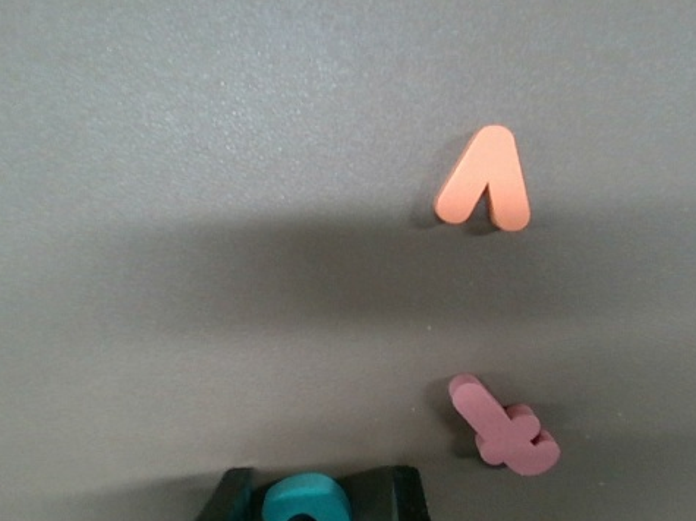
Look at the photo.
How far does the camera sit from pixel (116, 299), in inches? About 5.6 in.
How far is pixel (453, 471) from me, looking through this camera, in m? Depth: 0.150 m.
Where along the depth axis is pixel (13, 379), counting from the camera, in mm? I'd say 146 mm.
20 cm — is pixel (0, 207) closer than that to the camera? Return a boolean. true
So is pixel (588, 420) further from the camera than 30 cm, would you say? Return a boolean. false
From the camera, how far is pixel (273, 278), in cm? The depth is 14.3 cm.
